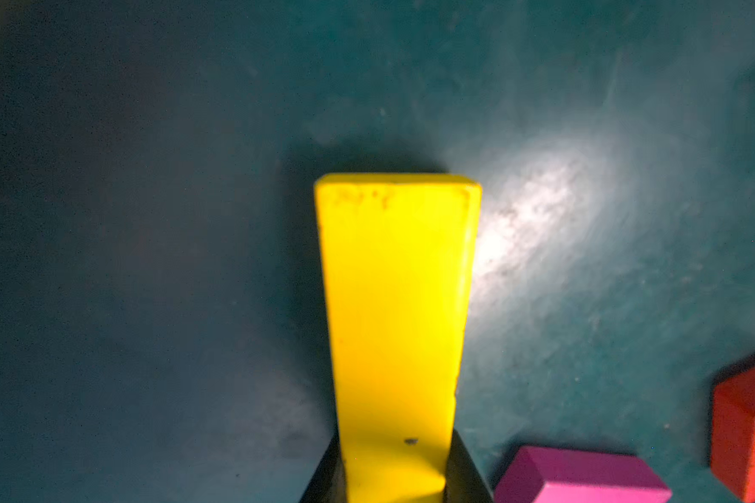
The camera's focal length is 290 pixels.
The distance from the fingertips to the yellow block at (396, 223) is 72 mm.
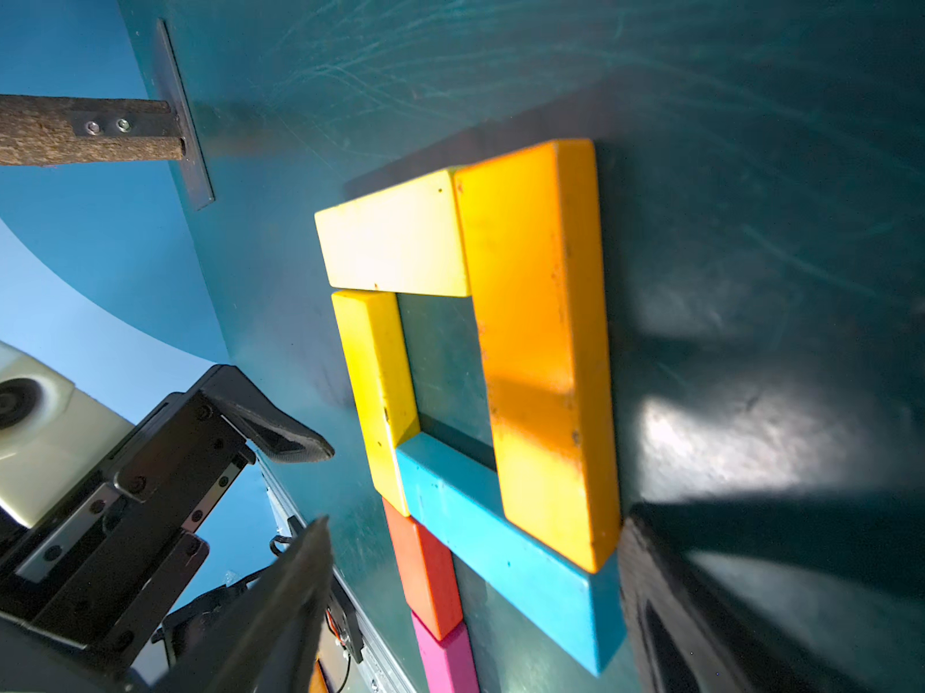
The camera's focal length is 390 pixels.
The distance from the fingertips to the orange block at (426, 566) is 85 mm.
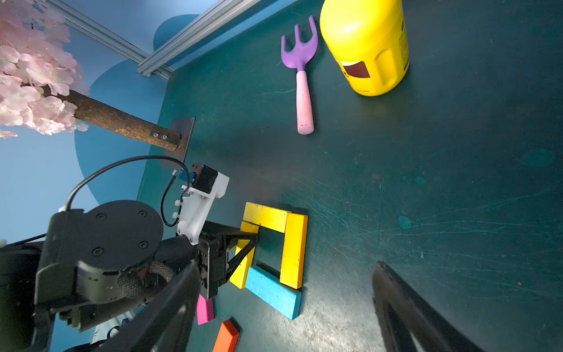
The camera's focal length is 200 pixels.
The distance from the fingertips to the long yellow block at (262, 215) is 229 mm.
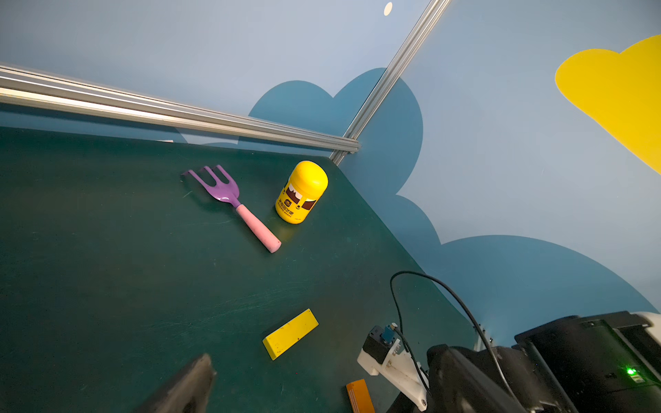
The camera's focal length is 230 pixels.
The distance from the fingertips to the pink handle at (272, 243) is 316 mm.
